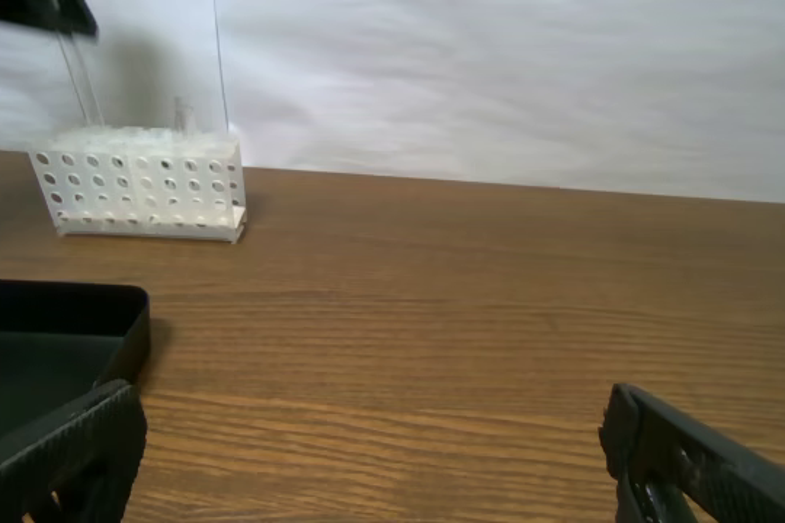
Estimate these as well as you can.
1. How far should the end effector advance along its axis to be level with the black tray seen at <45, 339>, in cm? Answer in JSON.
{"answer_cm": 20.2}
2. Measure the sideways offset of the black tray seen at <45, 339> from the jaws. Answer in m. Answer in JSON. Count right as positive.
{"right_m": -0.243}
